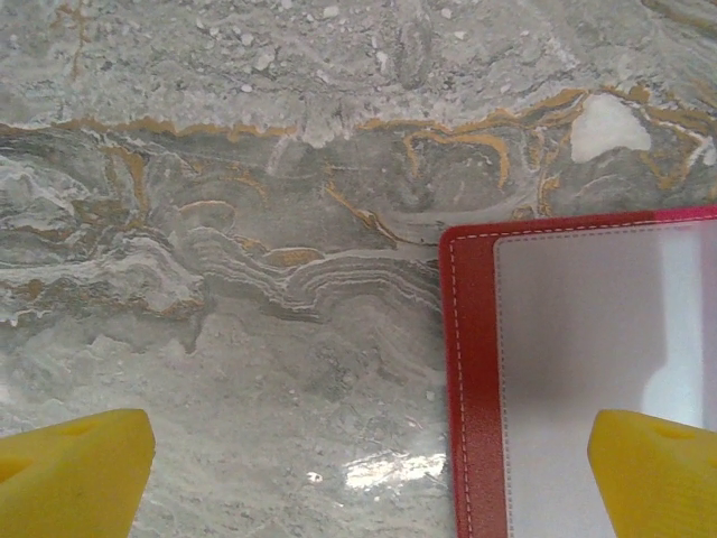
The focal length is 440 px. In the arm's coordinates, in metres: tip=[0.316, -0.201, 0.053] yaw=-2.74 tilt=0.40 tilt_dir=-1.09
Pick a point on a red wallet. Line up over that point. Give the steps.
Red wallet: at (576, 316)
Spot straight below the gripper: (374, 381)
Error right in the image ~ 0.056 m
Error up in the image ~ 0.021 m
Image right, in the arm's axes = (cos(yaw), sin(yaw)) = (cos(-2.74), sin(-2.74)) = (-0.920, -0.391)
Image up, in the arm's axes = (-sin(yaw), cos(yaw)) = (0.391, -0.920)
Move = error right * image right + error up * image up = 0.056 * (-0.920, -0.391) + 0.021 * (0.391, -0.920) = (-0.043, -0.041) m
Goal = tip + move = (0.316, -0.201) + (-0.043, -0.041) = (0.273, -0.242) m
Distance to move = sqrt((-0.043)**2 + (-0.041)**2) = 0.059 m
Lined up already (within 0.02 m)? 0.059 >= 0.02, so no
